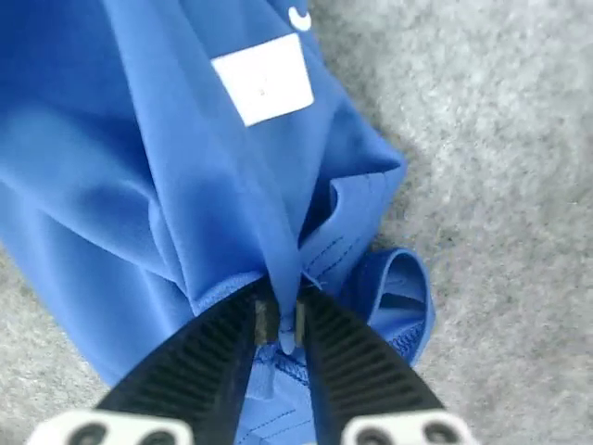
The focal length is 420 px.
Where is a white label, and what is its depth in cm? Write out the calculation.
Position in the image: (263, 78)
Endpoints: (229, 93), (305, 68)
Span in pixels = √((305 - 229)² + (93 - 68)²) = 80 px
True span ≈ 2.3 cm
Distance = focal length · true span / span in pixels = 420 · 2.3 / 80 = 12.1 cm
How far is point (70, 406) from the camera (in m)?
0.200
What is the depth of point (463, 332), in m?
0.167
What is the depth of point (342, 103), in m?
0.123
